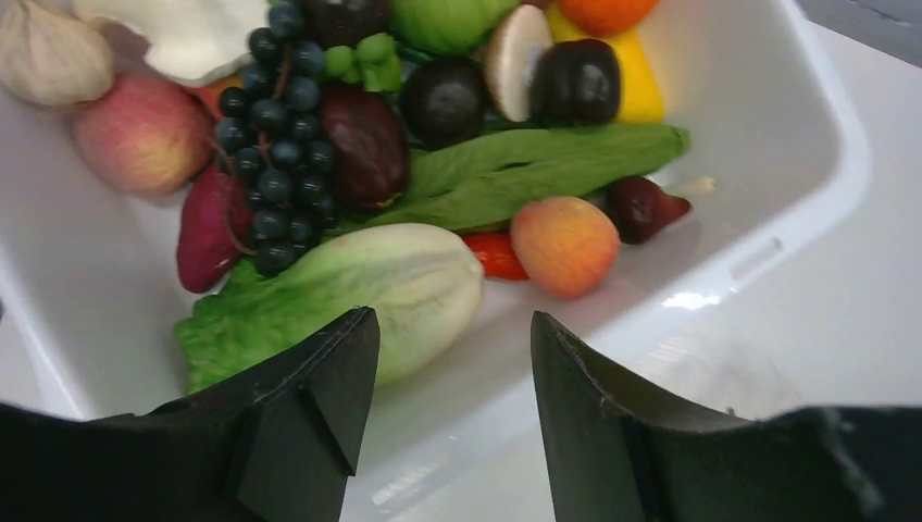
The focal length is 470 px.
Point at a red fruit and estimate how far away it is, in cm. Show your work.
Pixel: (642, 209)
Endpoints: (627, 178), (661, 230)
Apparent size = √((661 − 627)² + (230 − 178)²) = 62 px
Real size ≈ 4.3 cm
Depth = focal length × real size ÷ apparent size = 470 × 4.3 ÷ 62 = 32.6 cm
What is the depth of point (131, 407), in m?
0.201
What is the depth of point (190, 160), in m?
0.280
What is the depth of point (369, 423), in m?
0.253
